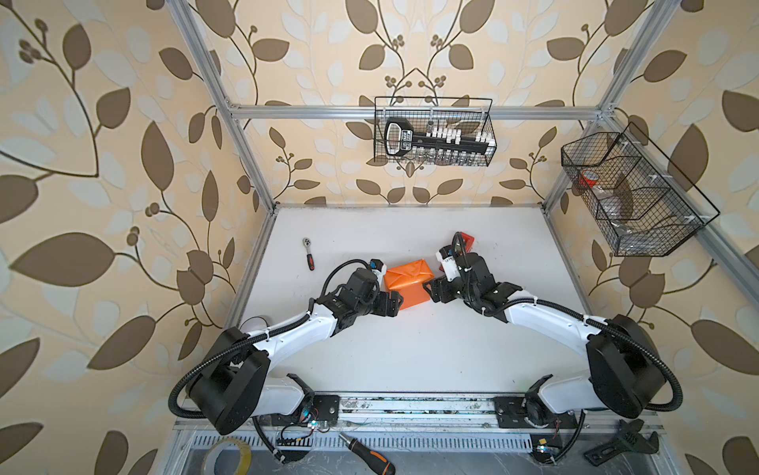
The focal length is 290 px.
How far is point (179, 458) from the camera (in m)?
0.69
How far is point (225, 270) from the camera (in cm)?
96.4
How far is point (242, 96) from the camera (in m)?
0.92
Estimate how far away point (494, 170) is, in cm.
113.3
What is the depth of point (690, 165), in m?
0.67
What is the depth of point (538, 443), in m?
0.72
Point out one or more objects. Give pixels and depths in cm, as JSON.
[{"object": "orange black screwdriver", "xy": [373, 460], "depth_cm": 67.2}, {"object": "yellowish packing tape roll", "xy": [207, 467], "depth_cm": 65.2}, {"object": "black socket set holder", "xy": [399, 137], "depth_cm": 85.2}, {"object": "red cap plastic bottle", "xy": [612, 204], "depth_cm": 80.3}, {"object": "red handled ratchet wrench", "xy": [306, 242], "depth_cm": 108.8}]
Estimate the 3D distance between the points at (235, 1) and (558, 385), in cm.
116.4
